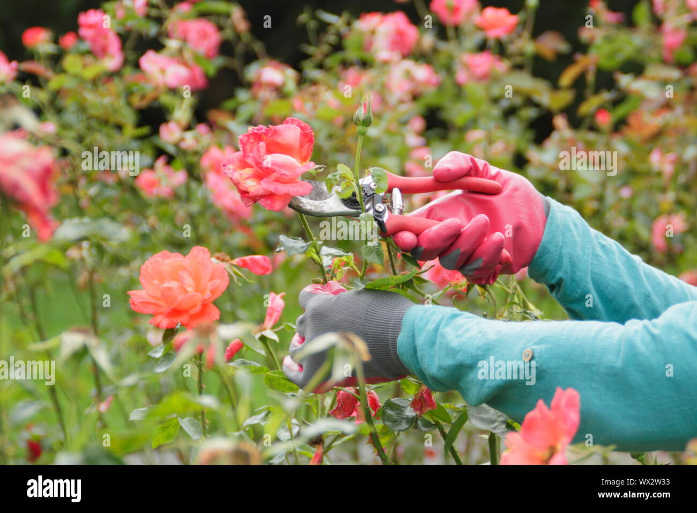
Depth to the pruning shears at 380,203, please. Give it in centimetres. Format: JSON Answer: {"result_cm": 96.3}
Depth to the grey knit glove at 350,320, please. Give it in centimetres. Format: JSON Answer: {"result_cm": 91.0}
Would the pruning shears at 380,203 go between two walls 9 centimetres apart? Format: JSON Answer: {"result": true}
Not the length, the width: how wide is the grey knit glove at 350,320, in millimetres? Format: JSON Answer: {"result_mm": 97}
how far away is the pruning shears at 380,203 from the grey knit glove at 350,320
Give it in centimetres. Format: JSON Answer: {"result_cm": 12.1}
